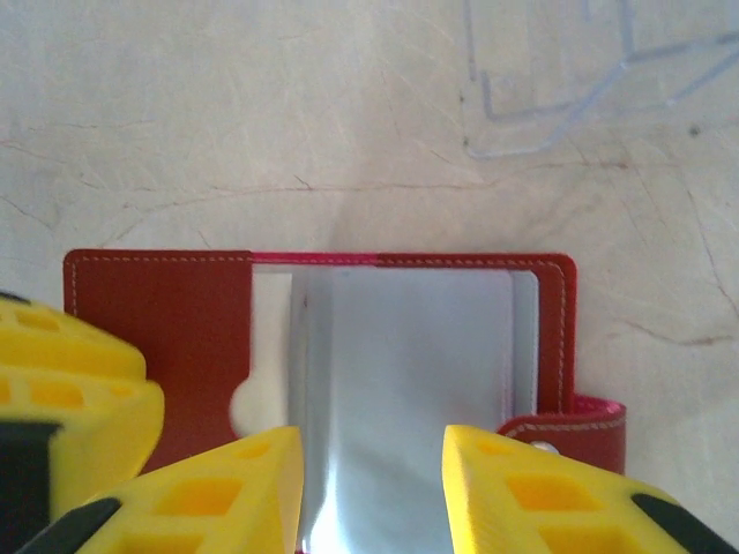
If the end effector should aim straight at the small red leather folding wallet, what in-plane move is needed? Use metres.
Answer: Move 0.060 meters to the left and 0.002 meters up.
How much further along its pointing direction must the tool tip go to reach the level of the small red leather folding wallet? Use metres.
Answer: It's 0.056 meters.
